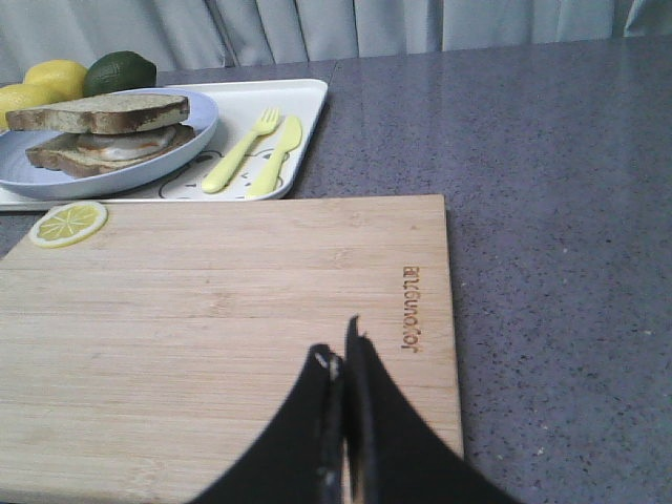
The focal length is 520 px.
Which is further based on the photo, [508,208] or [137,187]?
[137,187]

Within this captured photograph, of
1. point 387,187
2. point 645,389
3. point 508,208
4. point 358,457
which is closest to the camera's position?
point 358,457

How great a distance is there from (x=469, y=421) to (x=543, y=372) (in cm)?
5.2

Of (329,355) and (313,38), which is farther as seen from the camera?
(313,38)

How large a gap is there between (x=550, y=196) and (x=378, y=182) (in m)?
0.139

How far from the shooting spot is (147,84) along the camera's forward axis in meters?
0.624

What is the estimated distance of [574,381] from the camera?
27.2cm

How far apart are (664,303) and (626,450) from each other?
0.354ft

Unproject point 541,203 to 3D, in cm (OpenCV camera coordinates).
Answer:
(16.1, -2.8, 40.0)

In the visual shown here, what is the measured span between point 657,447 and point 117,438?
25.7 centimetres

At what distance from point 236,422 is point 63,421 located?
93 millimetres

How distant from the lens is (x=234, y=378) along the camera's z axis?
0.278m

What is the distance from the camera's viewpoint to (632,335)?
292 millimetres

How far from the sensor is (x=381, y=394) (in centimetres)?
8.9

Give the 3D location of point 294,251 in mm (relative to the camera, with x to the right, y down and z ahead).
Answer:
(-27, 8, 360)

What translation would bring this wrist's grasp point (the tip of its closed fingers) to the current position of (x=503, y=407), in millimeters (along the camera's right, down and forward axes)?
(84, 53, 148)

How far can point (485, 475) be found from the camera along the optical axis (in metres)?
0.238

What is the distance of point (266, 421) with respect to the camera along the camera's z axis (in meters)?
0.255

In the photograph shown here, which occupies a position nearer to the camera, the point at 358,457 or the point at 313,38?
the point at 358,457

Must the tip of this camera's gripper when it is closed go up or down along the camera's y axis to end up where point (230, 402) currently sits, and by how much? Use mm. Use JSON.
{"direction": "down", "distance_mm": 52}

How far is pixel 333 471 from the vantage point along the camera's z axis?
0.228ft

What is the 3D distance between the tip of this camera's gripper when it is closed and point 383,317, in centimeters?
18.7

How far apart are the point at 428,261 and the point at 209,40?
0.545 meters

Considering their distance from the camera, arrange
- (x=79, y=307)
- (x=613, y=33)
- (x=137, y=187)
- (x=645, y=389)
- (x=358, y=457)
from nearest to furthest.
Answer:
(x=358, y=457)
(x=645, y=389)
(x=79, y=307)
(x=137, y=187)
(x=613, y=33)

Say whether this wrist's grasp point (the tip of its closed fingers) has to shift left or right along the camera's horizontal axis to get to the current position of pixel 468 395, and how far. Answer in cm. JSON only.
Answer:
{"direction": "right", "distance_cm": 6.8}

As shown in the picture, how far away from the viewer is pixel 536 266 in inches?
13.58

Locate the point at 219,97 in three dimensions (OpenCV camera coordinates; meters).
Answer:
(-0.139, -0.177, 0.643)
